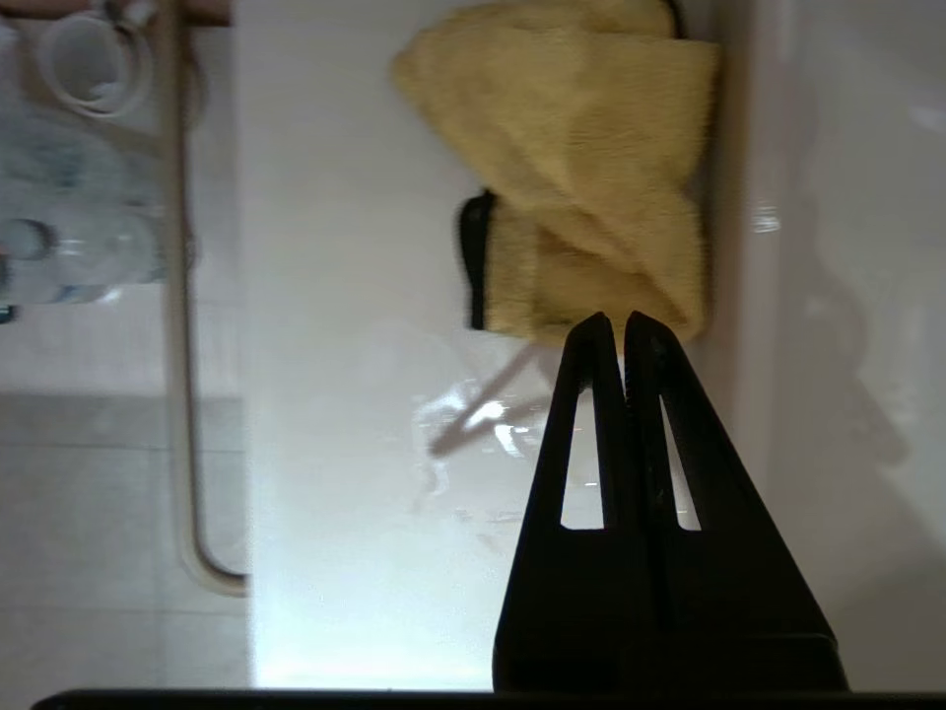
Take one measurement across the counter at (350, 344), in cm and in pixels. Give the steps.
Actual size ≈ 13.1 cm
Edge pixels: (248, 347), (517, 340)
Apparent size = sqrt((517 - 248)^2 + (347 - 340)^2) = 269 px
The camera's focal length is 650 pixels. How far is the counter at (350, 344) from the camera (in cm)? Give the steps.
Distance = focal length * actual size / apparent size = 650 * 13.1 / 269 = 31.7 cm
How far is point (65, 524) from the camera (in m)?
1.223
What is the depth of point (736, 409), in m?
0.261
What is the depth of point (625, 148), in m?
0.258
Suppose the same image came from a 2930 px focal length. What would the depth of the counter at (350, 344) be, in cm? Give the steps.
Distance = focal length * actual size / apparent size = 2930 * 13.1 / 269 = 142.7 cm
